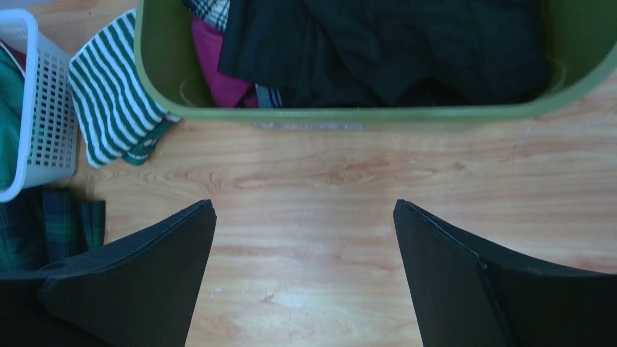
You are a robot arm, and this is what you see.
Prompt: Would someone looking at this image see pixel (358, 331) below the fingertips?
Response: yes

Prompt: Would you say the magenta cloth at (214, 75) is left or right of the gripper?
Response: left

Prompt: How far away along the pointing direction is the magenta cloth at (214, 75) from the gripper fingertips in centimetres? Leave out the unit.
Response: 20.2

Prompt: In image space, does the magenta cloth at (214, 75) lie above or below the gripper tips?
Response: above

